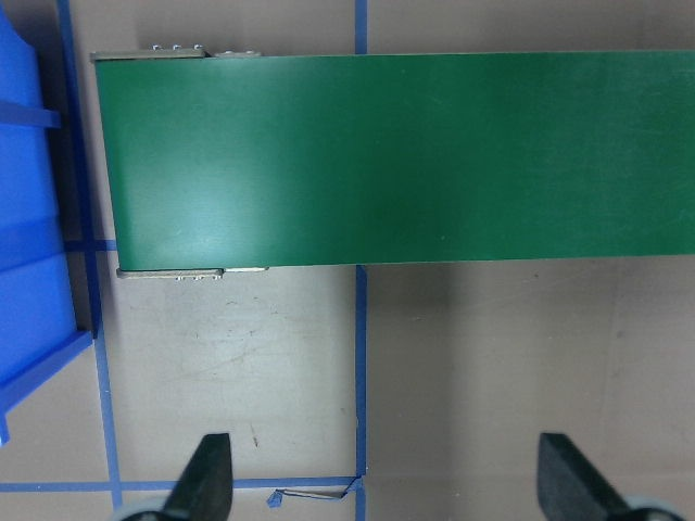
Q: Find the left/right offset of the blue bin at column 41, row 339 relative to the tips of the gripper.
A) 259 mm left
B) 259 mm right
A: A) 259 mm left
Q: find the forward offset of the blue bin from the fingertips along the gripper's pointing direction
A) 234 mm
B) 451 mm
A: A) 234 mm
